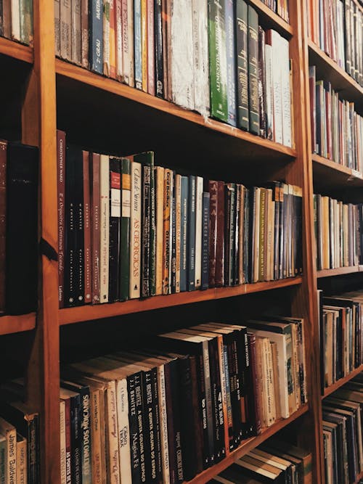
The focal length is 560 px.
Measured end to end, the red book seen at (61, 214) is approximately 24.1 centimeters.
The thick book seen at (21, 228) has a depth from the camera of 72.8 centimeters.
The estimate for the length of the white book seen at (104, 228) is 21.4 centimeters.
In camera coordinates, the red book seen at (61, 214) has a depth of 77.1 centimeters.
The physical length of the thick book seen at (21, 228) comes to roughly 21.6 centimeters.
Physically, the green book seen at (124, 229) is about 21.5 centimeters in length.
